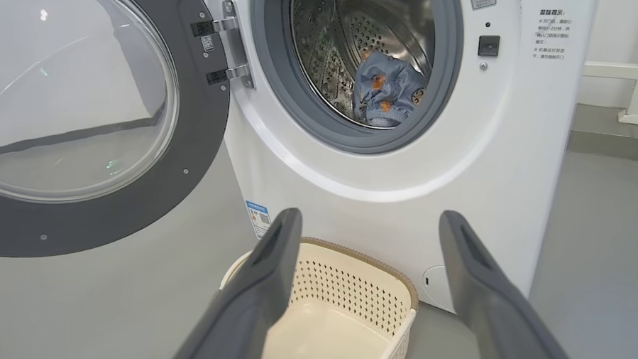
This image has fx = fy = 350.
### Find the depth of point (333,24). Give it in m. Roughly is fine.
~0.76 meters

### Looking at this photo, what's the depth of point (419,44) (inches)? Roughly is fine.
~27 inches

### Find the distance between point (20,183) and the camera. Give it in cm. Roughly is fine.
~42 centimeters

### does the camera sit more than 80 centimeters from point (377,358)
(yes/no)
No

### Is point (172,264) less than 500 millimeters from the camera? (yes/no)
No

